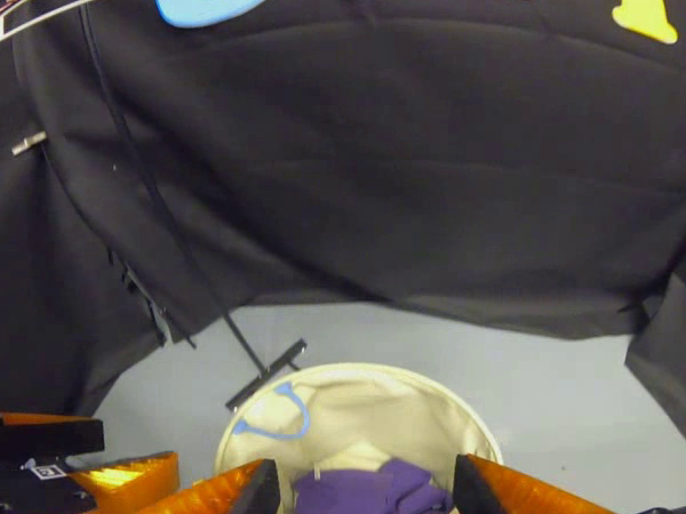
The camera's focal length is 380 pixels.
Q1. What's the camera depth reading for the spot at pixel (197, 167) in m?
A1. 0.843

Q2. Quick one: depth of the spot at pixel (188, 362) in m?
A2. 1.177

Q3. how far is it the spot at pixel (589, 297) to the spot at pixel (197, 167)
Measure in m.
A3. 1.156

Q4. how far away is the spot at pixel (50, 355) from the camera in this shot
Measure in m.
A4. 0.922

